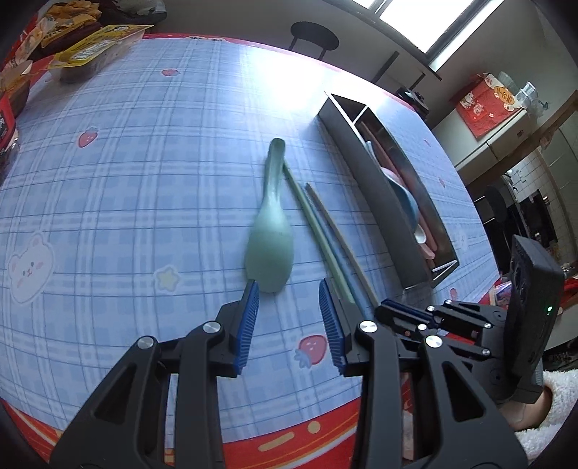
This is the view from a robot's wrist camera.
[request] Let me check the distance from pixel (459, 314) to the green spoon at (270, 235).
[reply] approx. 0.184 meters
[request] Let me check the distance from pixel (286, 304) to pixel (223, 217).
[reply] approx. 0.084 meters
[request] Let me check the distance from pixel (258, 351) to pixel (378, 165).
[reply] approx. 0.215 meters
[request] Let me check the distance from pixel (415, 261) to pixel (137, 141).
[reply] approx. 0.299 meters
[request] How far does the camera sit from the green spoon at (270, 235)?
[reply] approx. 0.160 meters
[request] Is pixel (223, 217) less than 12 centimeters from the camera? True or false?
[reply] false
